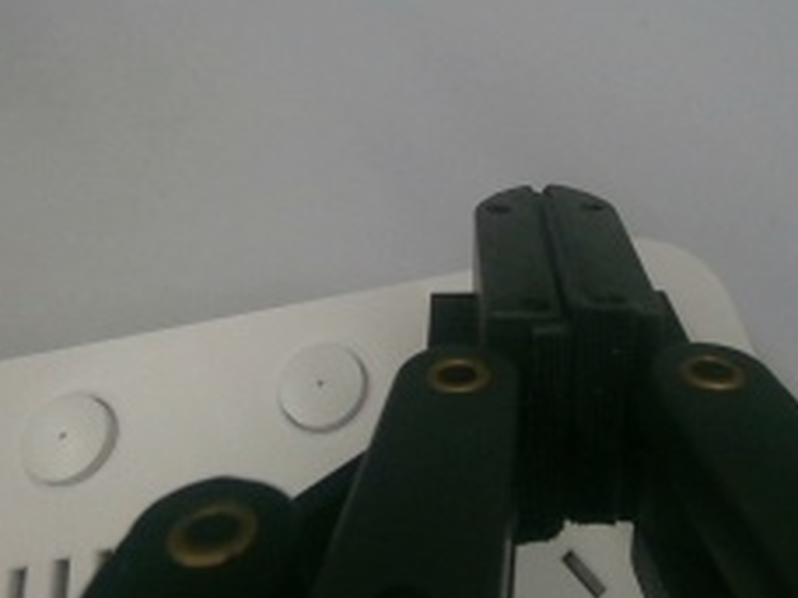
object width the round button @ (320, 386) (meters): 0.015
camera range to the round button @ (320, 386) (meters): 0.128
